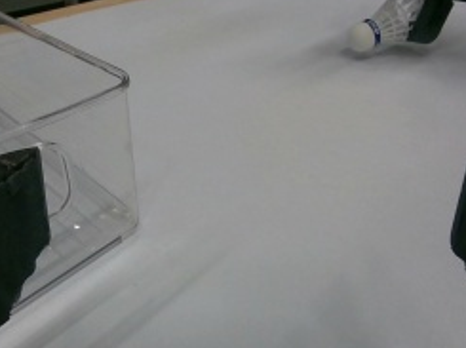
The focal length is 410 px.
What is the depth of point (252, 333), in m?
0.158
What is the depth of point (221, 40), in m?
0.404
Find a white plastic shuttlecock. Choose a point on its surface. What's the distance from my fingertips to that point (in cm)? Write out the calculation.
Where the fingertips would meet: at (246, 178), depth ≈ 11.4 cm
White plastic shuttlecock: at (383, 31), depth ≈ 36.0 cm
Forward = object depth - fingertip depth = 36.0 - 11.4 = 24.6 cm
Right of the fingertips ≈ 14.1 cm
Down from the fingertips ≈ -11.2 cm
Distance = sqrt(forward^2 + right^2 + down^2) = sqrt(24.6^2 + 14.1^2 + (-11.2)^2) = 30.5 cm
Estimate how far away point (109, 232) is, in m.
0.184
